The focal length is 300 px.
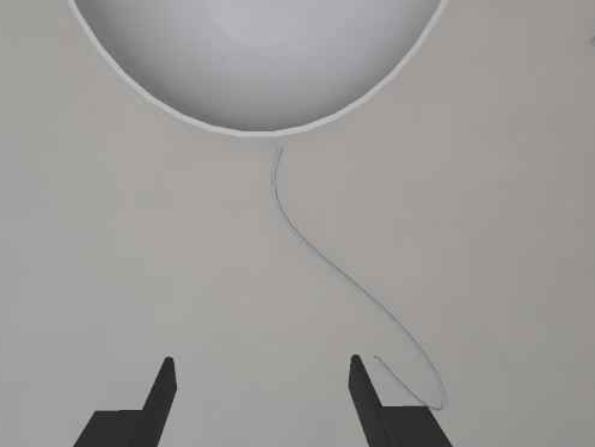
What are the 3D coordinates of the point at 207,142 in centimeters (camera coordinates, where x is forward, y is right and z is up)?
(22.6, -6.9, 5.9)

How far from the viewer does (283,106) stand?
0.200 m

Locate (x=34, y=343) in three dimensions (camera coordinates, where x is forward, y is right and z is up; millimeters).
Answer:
(252, -247, -113)

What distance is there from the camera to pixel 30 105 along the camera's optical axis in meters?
0.209

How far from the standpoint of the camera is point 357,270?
261 mm

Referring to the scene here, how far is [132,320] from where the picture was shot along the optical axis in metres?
0.255

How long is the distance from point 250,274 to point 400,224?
13.0cm

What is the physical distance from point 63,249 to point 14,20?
0.162m

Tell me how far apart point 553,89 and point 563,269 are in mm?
144

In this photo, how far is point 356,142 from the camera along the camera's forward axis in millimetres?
236

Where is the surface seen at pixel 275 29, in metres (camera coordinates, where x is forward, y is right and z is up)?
(0.211, -0.017, 0.127)

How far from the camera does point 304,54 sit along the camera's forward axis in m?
0.213

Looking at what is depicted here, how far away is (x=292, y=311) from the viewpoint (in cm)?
26.5

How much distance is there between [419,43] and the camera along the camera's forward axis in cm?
16.6

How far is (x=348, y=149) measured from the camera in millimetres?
237
